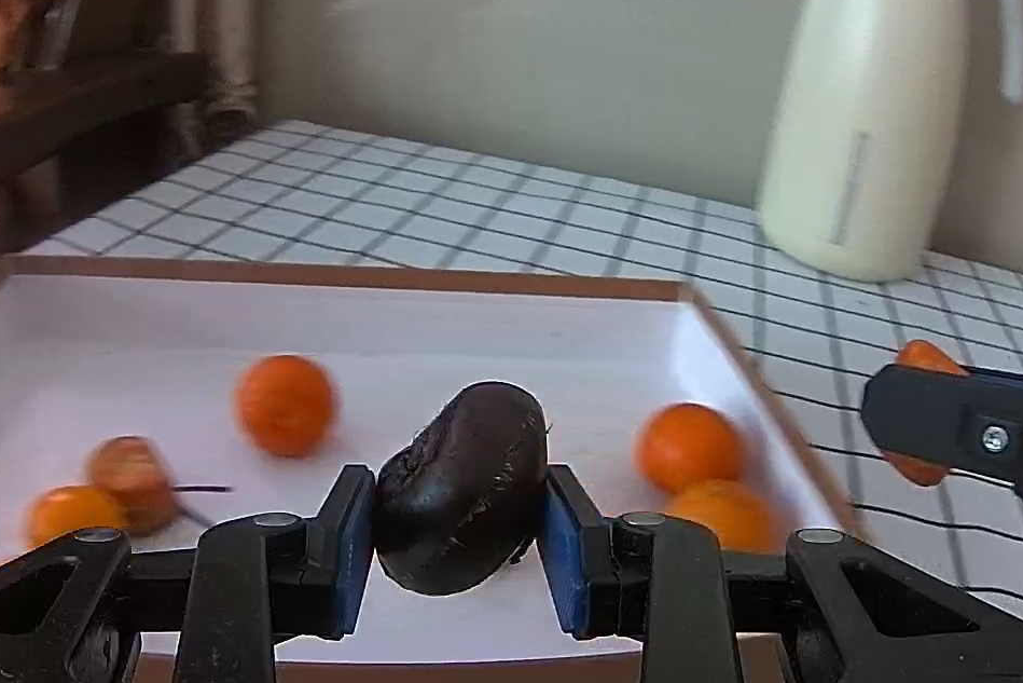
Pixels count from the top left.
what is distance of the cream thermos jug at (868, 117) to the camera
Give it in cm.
47.0
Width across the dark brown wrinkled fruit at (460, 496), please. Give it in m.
0.027
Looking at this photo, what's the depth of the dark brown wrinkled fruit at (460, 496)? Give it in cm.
13.1
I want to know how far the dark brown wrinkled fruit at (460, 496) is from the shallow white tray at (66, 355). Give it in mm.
283
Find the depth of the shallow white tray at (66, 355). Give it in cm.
34.6
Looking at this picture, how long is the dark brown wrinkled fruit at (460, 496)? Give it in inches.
1.5
